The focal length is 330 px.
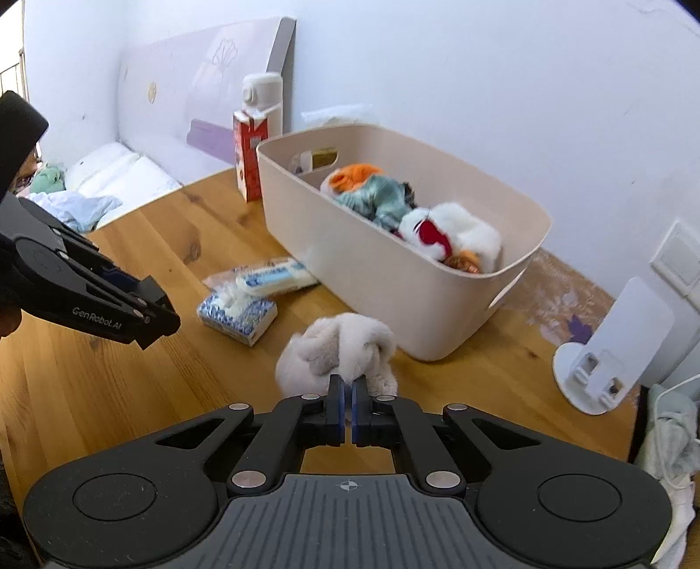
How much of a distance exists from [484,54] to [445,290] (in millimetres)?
423

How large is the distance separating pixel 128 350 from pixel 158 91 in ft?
3.798

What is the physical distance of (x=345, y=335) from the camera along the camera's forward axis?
0.124m

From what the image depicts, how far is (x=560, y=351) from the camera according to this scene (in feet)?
0.992

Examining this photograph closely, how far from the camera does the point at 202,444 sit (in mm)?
63

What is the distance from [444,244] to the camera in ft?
0.844

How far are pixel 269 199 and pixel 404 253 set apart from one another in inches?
7.25

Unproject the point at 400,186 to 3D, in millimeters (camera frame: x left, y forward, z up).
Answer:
(-47, 292, 91)

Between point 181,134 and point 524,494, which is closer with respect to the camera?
point 524,494

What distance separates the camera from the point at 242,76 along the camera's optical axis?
0.633 meters

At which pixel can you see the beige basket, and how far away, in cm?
[373,280], 25.9 cm

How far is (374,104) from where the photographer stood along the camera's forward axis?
0.555m

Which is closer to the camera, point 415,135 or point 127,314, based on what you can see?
point 127,314

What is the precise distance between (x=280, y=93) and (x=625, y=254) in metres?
0.561

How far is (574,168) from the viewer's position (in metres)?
0.367

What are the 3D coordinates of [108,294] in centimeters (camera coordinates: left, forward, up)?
(14.6, 15.9, -0.3)

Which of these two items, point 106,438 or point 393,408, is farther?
point 106,438

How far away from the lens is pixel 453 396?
261 millimetres
